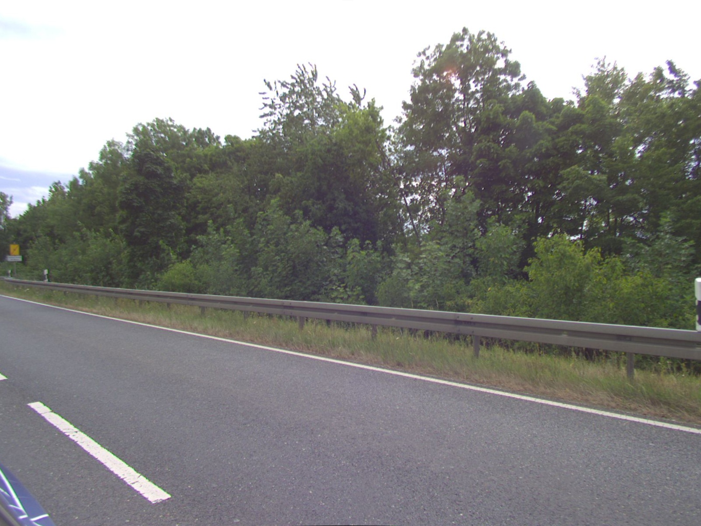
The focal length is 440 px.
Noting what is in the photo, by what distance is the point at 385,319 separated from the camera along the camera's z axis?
23.6ft

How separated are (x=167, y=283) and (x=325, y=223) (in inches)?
246

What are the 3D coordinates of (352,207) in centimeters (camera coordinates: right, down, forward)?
(10, -215, 1757)

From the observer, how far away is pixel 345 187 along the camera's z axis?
699 inches

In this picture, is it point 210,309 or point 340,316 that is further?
point 210,309

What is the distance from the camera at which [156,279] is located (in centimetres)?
1837

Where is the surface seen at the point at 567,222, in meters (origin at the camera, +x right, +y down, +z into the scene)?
(6.45, -1.19, 13.01)

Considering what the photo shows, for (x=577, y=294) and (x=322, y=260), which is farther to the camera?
(x=322, y=260)

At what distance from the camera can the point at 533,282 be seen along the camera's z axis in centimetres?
846

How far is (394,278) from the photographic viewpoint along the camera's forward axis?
37.8 ft

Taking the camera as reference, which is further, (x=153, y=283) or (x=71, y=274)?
(x=71, y=274)

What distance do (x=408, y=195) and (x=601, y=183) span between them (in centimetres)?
1043

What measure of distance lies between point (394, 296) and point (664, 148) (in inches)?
377

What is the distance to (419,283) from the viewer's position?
9.77 m

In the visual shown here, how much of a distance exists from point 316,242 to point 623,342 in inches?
342

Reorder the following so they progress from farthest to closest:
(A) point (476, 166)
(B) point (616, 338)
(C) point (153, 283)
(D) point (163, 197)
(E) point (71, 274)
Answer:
(E) point (71, 274) > (D) point (163, 197) > (C) point (153, 283) > (A) point (476, 166) > (B) point (616, 338)

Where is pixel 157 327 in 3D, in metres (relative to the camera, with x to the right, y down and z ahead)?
(-4.79, 1.55, 10.84)

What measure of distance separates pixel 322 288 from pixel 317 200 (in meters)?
6.41

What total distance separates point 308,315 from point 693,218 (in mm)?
10421

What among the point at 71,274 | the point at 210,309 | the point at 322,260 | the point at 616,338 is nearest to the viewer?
the point at 616,338

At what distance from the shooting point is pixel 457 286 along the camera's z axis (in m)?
9.48

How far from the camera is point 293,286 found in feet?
40.8

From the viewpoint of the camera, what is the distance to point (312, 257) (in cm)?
1257
